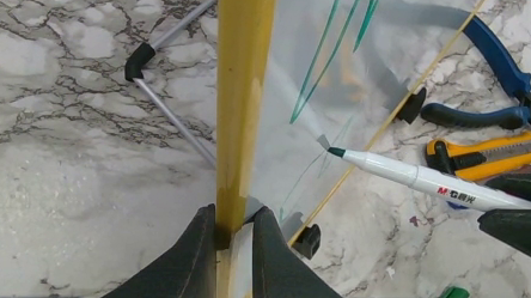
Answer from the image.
How far forward along the gripper's axis does the white marker at (420, 178) sit relative to the gripper's fingertips?
[A] 3 cm
[B] 1 cm
Answer: [A]
After going 30 cm forward, am I still short of the yellow utility knife at (492, 157)?
[A] Yes
[B] No
Answer: [B]
Sideways, where's the yellow utility knife at (492, 157) compared to the fingertips?
[A] 20 cm to the right
[B] 20 cm to the left
Answer: [A]
